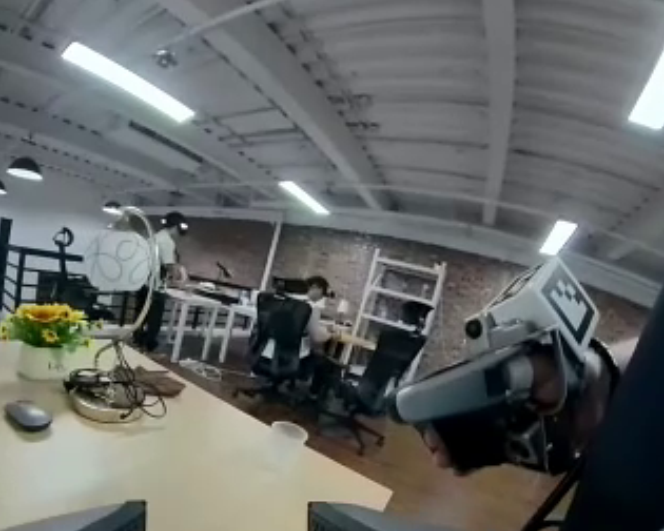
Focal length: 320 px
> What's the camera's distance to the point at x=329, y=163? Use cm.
about 457.2 cm
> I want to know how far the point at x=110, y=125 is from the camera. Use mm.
about 3564 mm
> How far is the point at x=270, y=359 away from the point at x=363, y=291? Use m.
about 2.702 m
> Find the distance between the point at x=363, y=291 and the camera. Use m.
about 5.088 m
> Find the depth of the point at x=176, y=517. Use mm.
about 277 mm
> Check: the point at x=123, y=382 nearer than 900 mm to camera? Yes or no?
yes
